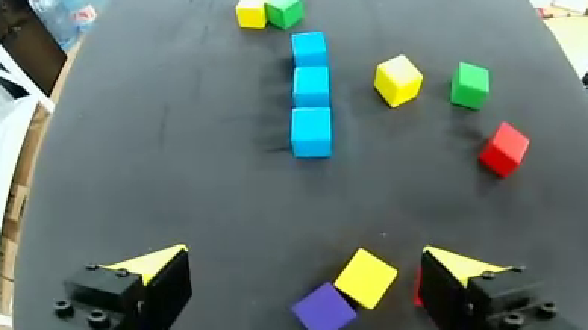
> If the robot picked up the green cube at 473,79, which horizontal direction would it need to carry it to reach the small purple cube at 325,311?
Left
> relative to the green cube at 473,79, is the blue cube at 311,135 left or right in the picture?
Left
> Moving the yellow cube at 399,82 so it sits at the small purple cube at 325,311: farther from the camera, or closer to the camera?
Closer
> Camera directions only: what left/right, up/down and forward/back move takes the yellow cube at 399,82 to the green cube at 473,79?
74 mm right, 6 mm up, 1 mm back
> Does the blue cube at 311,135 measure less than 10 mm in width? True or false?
False
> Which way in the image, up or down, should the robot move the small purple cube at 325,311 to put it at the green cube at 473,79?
Up
